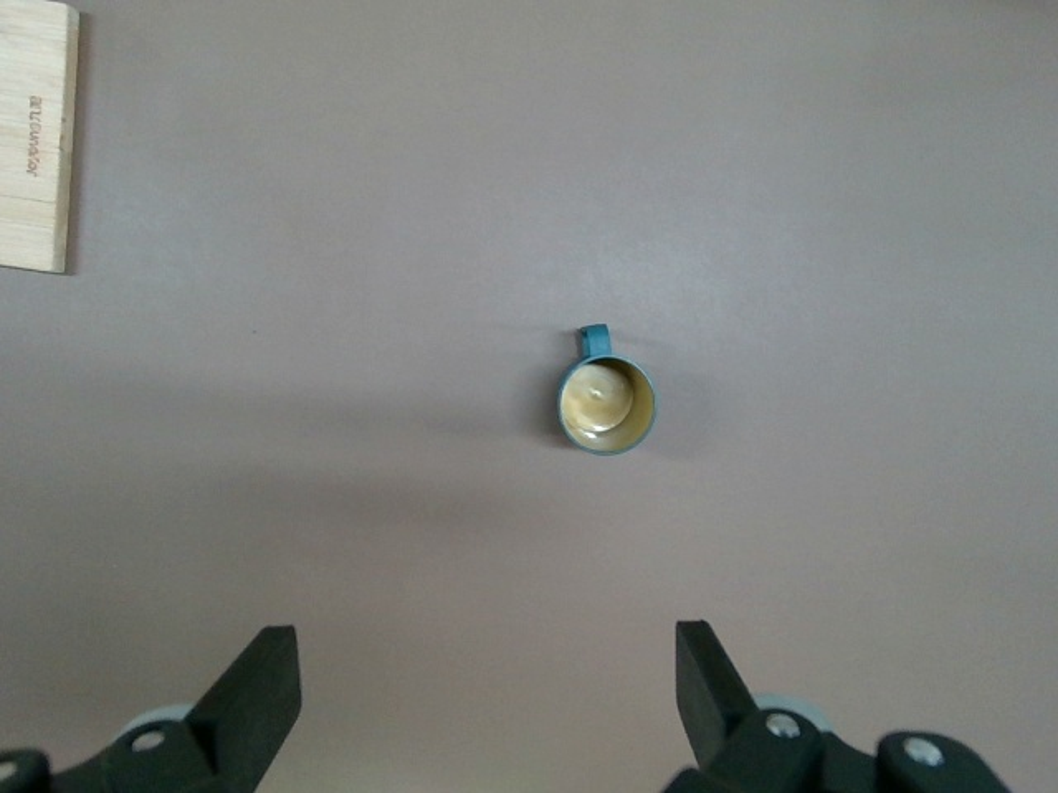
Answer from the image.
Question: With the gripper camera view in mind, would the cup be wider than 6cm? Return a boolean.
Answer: true

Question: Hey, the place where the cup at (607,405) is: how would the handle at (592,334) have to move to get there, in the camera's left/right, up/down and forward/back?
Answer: right 2cm, down 6cm and forward 3cm

